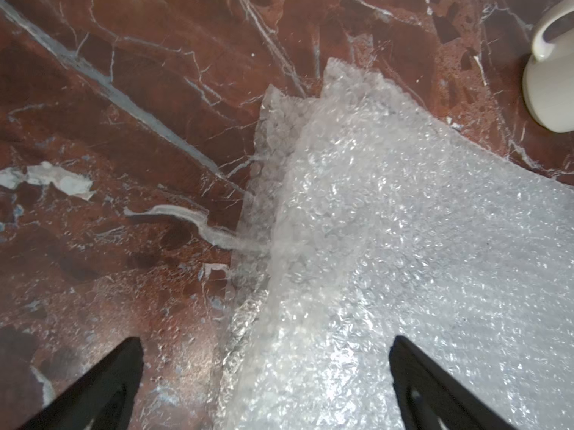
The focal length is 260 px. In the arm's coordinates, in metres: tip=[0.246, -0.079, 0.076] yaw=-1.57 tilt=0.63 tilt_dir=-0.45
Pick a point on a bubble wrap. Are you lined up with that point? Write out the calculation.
Bubble wrap: at (429, 243)
Where the gripper would land if it went straight down: (232, 301)
Error right in the image ≈ 0.157 m
Error up in the image ≈ 0.030 m
Image right, in the arm's axes = (cos(yaw), sin(yaw)) = (cos(-1.57), sin(-1.57)) = (0.001, -1.000)
Image up, in the arm's axes = (-sin(yaw), cos(yaw)) = (1.000, 0.001)
Move = error right × image right + error up × image up = 0.157 × (0.001, -1.000) + 0.030 × (1.000, 0.001) = (0.030, -0.157) m
Target = tip + move = (0.246, -0.079) + (0.030, -0.157) = (0.276, -0.236) m
Distance to move = √(0.030² + (-0.157)²) = 0.160 m
Lined up (within 0.02 m)? 0.160 ≥ 0.02, so no
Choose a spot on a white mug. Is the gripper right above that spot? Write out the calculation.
White mug: at (566, 68)
Where the gripper would land if it went straight down: (232, 301)
Error right in the image ≈ 0.272 m
Error up in the image ≈ 0.166 m
Image right, in the arm's axes = (cos(yaw), sin(yaw)) = (cos(-1.57), sin(-1.57)) = (0.001, -1.000)
Image up, in the arm's axes = (-sin(yaw), cos(yaw)) = (1.000, 0.001)
Move = error right × image right + error up × image up = 0.272 × (0.001, -1.000) + 0.166 × (1.000, 0.001) = (0.166, -0.272) m
Target = tip + move = (0.246, -0.079) + (0.166, -0.272) = (0.412, -0.351) m
Distance to move = √(0.166² + (-0.272)²) = 0.319 m
Lined up (within 0.02 m)? 0.319 ≥ 0.02, so no
